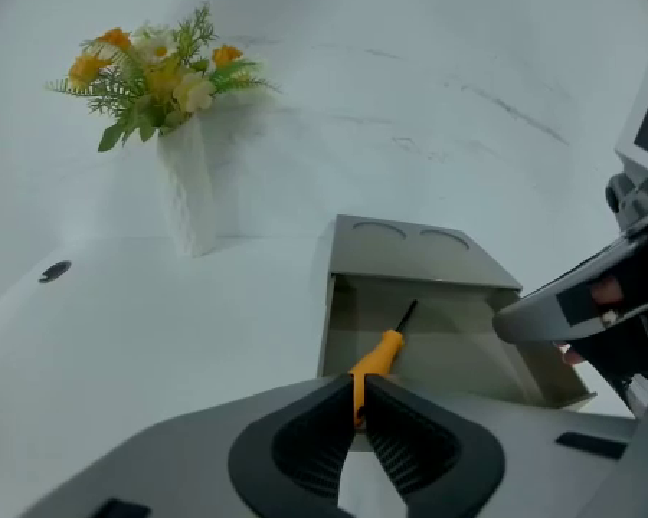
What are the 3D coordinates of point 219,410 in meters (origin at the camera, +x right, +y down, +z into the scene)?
(-0.041, 0.056, 0.069)

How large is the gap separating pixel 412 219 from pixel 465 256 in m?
0.147

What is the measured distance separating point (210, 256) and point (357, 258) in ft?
0.737

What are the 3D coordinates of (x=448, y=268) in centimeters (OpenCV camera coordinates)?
(14.6, 1.0, 22.9)

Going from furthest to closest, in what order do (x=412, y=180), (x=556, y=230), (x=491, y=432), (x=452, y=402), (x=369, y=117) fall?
(x=556, y=230) > (x=412, y=180) > (x=369, y=117) > (x=452, y=402) > (x=491, y=432)

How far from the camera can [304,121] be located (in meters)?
0.301

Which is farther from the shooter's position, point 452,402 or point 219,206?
point 219,206

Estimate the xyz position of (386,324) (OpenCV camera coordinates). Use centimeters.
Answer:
(6.2, 6.7, 20.8)

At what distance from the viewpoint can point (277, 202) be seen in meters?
0.358

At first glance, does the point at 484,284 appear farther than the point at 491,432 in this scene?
Yes

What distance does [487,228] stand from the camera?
0.402m

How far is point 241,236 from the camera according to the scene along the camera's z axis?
38.2cm

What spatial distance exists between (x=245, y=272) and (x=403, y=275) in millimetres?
204

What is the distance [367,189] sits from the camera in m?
0.355

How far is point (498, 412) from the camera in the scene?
0.051m

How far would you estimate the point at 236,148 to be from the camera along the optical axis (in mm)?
313

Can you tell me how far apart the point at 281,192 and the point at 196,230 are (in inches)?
5.57

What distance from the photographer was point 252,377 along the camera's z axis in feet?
0.534

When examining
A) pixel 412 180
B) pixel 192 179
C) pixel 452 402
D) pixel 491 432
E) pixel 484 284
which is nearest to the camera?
pixel 491 432

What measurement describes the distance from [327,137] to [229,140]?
0.485 ft

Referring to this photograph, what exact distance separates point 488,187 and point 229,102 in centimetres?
48.7

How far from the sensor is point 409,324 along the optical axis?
0.207m

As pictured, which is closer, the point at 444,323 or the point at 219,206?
the point at 444,323
